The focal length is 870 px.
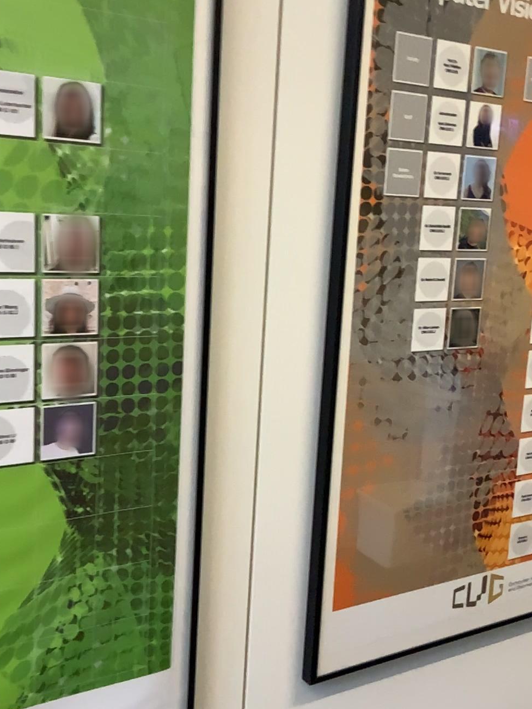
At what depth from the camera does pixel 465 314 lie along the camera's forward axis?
61.0 inches

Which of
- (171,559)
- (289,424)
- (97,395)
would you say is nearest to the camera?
(97,395)

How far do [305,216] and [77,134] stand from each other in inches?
15.3

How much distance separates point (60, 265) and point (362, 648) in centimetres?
90

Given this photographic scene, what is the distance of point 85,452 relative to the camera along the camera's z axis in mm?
1210

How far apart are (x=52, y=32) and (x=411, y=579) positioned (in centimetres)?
110

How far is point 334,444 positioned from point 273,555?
8.2 inches

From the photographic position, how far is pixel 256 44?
125cm

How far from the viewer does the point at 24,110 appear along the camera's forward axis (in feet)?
3.55

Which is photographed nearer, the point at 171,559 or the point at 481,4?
the point at 171,559

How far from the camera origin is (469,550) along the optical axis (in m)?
1.68

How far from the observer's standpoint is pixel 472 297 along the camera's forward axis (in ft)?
5.09

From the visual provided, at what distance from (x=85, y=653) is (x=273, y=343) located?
54 centimetres

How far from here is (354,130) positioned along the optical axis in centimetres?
135

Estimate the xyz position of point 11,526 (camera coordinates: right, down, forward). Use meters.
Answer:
(-0.34, 0.23, 1.17)

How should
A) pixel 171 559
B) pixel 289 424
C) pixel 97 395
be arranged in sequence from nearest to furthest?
pixel 97 395 < pixel 171 559 < pixel 289 424

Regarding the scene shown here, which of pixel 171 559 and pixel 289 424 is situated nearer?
pixel 171 559

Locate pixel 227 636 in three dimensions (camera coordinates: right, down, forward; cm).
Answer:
(-6, 46, 143)

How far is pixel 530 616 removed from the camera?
6.01ft

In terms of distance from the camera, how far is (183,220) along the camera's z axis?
4.01 feet

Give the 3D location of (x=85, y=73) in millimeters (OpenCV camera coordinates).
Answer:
(-231, -360, 1114)

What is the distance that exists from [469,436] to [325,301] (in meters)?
0.43
